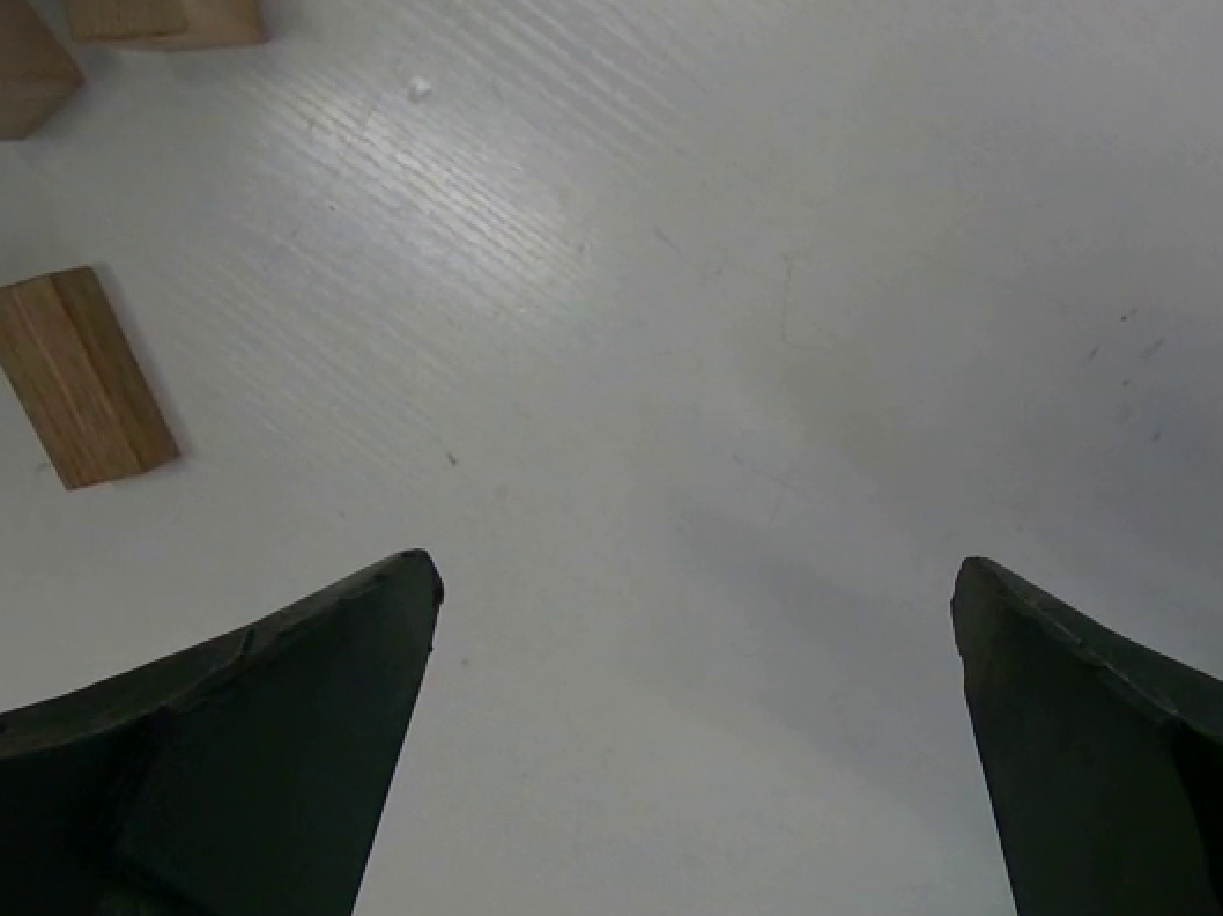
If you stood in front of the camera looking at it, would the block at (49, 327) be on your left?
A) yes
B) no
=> B
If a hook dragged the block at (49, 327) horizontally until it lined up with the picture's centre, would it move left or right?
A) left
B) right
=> B
